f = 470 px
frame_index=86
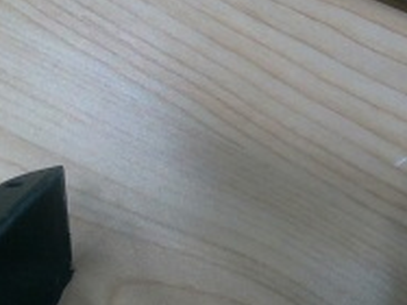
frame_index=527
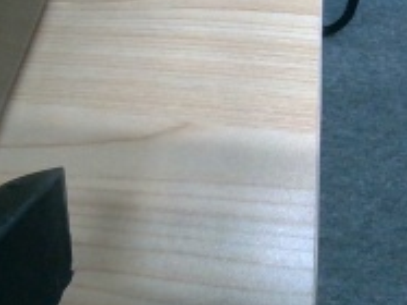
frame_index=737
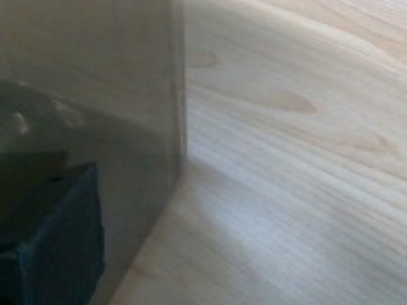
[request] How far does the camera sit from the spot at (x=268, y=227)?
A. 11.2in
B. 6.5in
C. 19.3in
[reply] B
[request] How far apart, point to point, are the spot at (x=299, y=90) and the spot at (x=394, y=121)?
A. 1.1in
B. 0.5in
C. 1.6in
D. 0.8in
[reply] C
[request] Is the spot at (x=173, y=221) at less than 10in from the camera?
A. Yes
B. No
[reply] A
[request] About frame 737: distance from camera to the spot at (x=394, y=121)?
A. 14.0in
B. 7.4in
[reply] B
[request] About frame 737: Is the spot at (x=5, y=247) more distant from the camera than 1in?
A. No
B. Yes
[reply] B
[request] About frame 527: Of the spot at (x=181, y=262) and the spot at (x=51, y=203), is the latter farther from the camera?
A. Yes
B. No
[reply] B
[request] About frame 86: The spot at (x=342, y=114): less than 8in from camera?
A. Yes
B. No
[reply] A
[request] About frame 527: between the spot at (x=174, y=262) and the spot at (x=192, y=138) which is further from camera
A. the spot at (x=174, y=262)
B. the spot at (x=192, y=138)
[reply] B
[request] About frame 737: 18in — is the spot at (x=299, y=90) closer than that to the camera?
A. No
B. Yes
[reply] B
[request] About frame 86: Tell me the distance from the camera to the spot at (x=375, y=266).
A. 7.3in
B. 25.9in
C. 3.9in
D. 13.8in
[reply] C
